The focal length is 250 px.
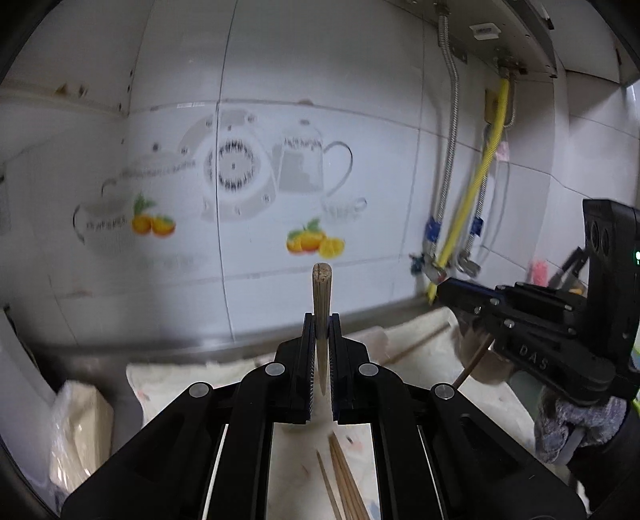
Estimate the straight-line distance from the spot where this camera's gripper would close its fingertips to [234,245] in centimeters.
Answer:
24.6

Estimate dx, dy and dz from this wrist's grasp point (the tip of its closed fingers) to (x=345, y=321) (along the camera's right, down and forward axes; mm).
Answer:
(44, 86, 337)

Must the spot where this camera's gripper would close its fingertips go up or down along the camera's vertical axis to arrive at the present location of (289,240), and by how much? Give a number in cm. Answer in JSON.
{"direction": "up", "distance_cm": 6.2}

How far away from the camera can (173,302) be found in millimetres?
328

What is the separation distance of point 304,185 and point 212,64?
220mm

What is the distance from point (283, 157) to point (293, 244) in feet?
0.431

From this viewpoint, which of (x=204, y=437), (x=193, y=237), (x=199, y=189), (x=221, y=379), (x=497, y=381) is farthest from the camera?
(x=497, y=381)

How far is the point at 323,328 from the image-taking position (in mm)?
116

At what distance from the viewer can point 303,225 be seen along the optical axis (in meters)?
0.367

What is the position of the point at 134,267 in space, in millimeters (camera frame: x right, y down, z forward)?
(-272, 12, 280)

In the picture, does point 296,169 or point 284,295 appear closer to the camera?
point 296,169

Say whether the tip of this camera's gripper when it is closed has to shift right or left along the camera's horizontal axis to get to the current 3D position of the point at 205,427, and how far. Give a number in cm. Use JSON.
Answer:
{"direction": "left", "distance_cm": 3.4}

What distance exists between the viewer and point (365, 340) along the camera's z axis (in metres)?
0.391

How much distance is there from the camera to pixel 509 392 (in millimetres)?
382

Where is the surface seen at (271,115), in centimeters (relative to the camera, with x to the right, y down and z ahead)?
(-6.7, -18.7, 27.9)

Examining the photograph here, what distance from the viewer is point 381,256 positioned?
0.456 metres

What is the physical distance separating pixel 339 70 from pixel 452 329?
0.645 m

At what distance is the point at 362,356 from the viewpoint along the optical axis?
90 mm

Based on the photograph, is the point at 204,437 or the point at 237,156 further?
the point at 237,156

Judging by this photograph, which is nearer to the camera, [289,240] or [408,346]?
[289,240]

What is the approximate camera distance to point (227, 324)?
1.262 feet

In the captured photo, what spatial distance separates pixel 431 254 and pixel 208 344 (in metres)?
0.449

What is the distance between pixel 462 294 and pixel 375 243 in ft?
0.935

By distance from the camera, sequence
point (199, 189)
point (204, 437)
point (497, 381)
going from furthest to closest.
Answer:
point (497, 381)
point (199, 189)
point (204, 437)

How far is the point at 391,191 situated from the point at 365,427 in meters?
0.414

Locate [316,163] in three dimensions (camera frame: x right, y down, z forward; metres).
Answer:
(-0.009, -0.135, 0.333)

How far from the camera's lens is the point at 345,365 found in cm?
8.3
